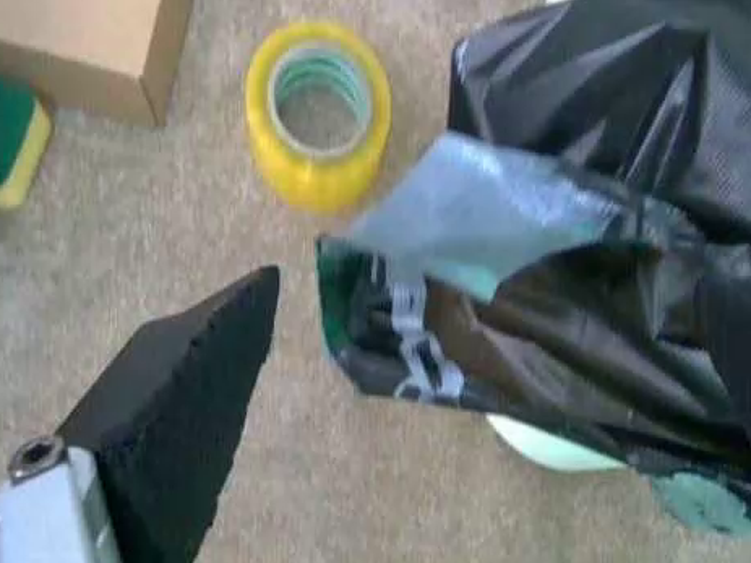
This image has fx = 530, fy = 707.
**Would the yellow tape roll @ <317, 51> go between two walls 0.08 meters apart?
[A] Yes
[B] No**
[B] No

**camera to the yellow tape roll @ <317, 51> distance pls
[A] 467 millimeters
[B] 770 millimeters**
[A] 467 millimeters

